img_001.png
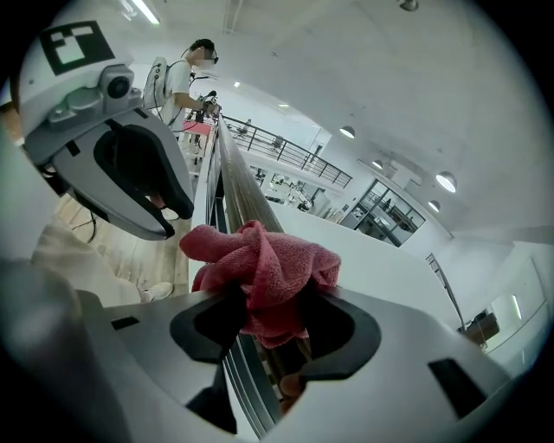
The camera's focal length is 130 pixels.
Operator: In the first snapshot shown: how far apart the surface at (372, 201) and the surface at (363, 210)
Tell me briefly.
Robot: It's about 76 cm.
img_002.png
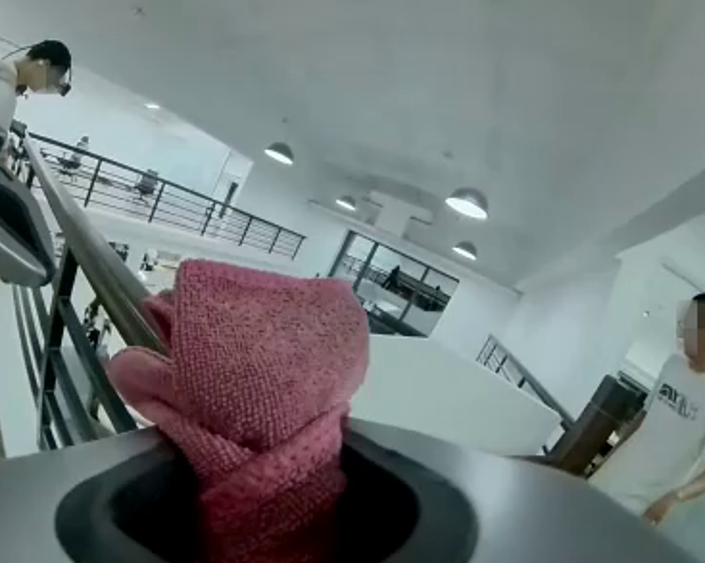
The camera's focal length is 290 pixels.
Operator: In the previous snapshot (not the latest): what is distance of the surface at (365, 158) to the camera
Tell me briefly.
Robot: 614 cm from the camera.
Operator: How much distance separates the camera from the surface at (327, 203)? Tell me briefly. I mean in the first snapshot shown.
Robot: Around 845 cm.
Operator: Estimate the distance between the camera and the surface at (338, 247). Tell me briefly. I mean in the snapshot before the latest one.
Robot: Depth: 168 cm.
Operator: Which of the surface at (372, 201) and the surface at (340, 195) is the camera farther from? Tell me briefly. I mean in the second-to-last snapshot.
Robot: The surface at (340, 195), by depth.
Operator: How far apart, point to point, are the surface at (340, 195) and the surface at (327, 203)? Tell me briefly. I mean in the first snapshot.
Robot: About 106 cm.
